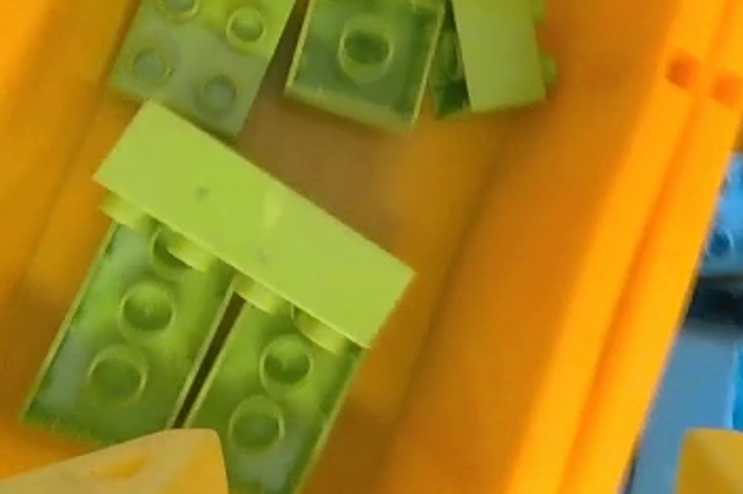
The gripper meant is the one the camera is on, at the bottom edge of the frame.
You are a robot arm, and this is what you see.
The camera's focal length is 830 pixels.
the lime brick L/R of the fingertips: Left.
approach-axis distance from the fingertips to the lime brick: 3in.
